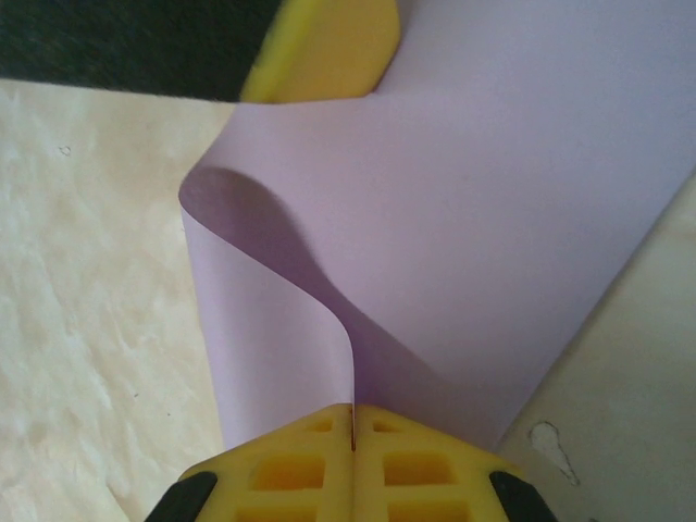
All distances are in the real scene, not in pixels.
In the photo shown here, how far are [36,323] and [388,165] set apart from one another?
0.162 m

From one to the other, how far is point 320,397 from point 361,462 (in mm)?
36

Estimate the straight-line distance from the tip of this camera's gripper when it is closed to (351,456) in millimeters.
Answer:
25

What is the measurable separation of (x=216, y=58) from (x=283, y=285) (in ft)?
0.189

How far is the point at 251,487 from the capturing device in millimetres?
62

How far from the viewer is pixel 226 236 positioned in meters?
0.115

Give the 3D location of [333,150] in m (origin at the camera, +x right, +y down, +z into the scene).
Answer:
(-0.003, -0.027, 0.099)

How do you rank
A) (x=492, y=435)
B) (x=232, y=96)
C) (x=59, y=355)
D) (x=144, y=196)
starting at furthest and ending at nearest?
(x=59, y=355)
(x=144, y=196)
(x=492, y=435)
(x=232, y=96)

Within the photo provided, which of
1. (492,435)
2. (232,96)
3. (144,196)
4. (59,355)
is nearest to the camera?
(232,96)

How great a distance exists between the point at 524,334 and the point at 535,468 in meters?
0.026

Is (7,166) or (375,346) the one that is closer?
(375,346)

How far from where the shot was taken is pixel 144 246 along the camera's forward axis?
5.37 inches

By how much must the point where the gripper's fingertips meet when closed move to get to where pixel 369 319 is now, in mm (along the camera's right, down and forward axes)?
(4, -23, 2)

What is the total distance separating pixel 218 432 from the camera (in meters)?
0.122

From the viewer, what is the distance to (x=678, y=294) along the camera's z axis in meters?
0.069

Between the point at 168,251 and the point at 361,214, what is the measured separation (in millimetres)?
68

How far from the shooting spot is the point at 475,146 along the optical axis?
8.5cm

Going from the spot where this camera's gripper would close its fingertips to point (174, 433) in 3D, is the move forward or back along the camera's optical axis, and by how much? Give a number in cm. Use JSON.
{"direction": "forward", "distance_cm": 3.8}

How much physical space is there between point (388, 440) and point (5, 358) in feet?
0.629

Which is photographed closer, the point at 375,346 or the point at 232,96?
the point at 232,96

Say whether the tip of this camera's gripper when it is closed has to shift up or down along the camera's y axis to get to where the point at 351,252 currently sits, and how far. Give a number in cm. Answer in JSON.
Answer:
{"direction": "up", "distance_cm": 3.8}

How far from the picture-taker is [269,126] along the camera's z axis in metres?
0.110

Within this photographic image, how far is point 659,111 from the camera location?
0.070 metres

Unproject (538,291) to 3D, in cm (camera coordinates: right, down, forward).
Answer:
(3.6, 0.5, 8.0)

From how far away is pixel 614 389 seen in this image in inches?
2.91

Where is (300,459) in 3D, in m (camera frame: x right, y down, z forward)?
(-0.008, 0.032, 0.071)

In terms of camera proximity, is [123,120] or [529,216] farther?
[123,120]
